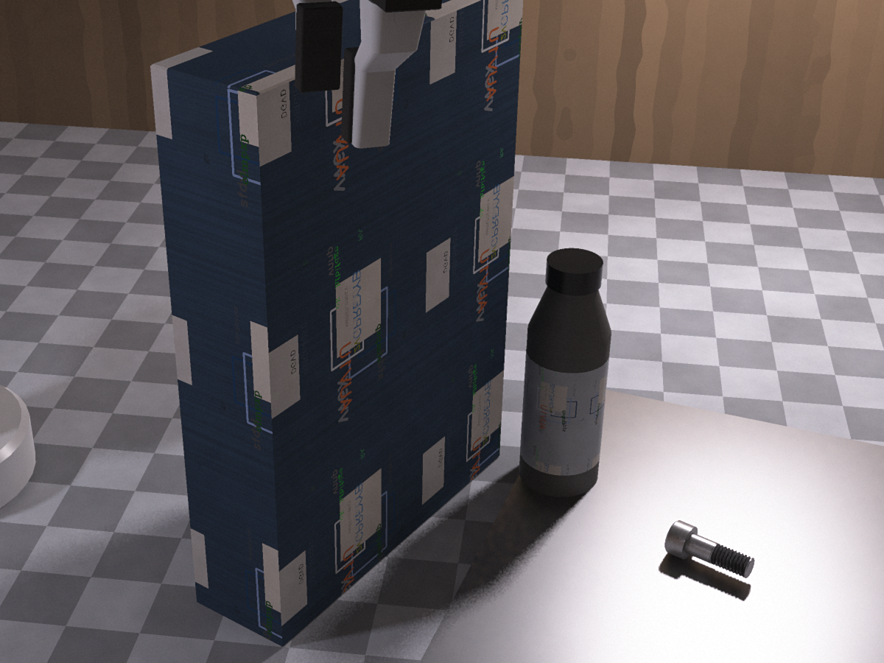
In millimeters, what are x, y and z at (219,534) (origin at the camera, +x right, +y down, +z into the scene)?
(-107, 98, 666)

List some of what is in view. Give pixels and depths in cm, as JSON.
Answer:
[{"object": "box", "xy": [334, 301], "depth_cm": 62.2}]

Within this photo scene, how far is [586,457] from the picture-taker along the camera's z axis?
77.5 cm

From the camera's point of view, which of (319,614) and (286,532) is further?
(319,614)

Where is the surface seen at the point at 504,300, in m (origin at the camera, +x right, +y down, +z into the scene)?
(0.035, -0.017, 0.764)

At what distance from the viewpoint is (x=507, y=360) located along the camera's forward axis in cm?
91.5

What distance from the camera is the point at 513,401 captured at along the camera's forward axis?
2.860ft

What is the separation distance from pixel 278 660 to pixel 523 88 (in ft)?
2.140

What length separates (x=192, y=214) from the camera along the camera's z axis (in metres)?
0.583

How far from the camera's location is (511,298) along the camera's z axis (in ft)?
3.244

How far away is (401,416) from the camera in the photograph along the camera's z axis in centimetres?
70.6

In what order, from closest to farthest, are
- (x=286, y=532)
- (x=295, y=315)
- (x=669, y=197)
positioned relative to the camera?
(x=295, y=315) < (x=286, y=532) < (x=669, y=197)

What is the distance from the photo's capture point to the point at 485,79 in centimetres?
67.5

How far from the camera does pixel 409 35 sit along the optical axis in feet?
1.331

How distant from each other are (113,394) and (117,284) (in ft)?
0.484

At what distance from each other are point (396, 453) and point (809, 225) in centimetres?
52.6

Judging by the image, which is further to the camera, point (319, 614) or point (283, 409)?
point (319, 614)

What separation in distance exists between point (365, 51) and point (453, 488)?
1.334 feet
